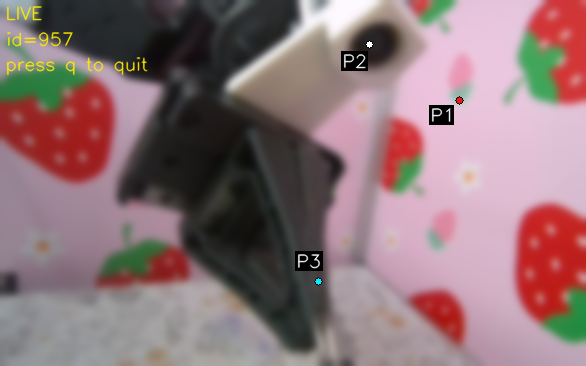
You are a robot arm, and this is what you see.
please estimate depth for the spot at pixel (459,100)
Around 64.4 cm.

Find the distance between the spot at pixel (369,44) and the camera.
Somewhere near 13.6 cm.

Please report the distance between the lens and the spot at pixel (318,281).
11.8 cm, roughly.

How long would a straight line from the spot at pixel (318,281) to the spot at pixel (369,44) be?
I'd say 9.1 cm.

